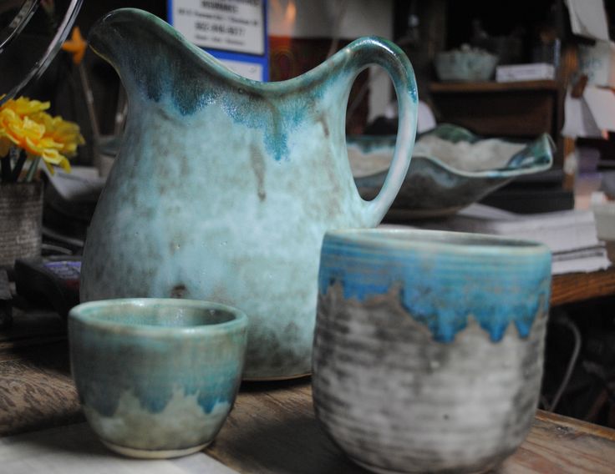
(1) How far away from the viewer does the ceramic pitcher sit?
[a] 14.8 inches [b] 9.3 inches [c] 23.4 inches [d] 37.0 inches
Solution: c
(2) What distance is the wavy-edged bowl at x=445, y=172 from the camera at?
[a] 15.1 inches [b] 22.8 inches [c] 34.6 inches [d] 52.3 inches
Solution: c
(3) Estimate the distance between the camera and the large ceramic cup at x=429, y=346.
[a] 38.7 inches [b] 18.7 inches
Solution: b
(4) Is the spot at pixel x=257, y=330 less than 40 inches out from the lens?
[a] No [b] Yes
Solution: b
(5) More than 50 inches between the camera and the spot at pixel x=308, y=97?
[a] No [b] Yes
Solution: a
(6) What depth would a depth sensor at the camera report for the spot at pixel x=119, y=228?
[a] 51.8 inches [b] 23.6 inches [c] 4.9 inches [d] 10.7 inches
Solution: b
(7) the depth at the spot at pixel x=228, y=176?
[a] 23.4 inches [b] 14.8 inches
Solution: a
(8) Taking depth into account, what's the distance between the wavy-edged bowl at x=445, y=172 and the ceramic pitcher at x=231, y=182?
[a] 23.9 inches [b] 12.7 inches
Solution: b
